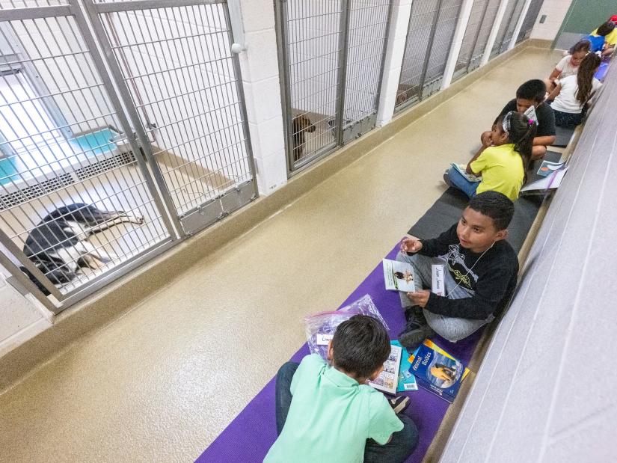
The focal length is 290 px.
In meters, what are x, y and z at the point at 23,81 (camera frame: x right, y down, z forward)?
(-1.51, -0.79, 1.50)

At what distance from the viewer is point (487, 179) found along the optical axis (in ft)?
7.02

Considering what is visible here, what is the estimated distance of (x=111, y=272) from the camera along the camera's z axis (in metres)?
1.76

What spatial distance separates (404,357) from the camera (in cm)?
161

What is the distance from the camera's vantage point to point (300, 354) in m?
1.63

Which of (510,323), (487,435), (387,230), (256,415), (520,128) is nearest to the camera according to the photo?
(487,435)

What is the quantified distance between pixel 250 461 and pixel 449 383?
101 centimetres

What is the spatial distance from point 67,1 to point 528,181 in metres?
3.66

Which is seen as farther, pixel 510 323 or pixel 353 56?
pixel 353 56

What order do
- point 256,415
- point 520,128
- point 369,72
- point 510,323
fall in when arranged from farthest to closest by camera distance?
point 369,72 → point 520,128 → point 256,415 → point 510,323

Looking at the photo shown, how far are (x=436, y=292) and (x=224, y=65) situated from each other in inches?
75.0

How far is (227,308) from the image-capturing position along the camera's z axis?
1881 millimetres

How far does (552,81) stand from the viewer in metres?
3.99

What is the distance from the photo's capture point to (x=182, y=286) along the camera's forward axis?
6.60 feet

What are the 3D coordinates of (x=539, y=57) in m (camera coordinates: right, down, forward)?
(4.90, -3.69, 6.43)

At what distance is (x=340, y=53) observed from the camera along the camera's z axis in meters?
2.49

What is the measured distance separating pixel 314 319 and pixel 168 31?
2.28 m

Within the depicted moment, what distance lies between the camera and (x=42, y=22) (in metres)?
1.98

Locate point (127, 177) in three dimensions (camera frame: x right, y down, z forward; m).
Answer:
(-1.75, -0.52, 2.78)

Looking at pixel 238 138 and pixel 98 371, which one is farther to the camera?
pixel 238 138

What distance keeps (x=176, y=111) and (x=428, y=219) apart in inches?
90.3

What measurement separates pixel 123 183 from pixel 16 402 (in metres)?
1.80

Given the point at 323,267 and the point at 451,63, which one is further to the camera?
the point at 451,63
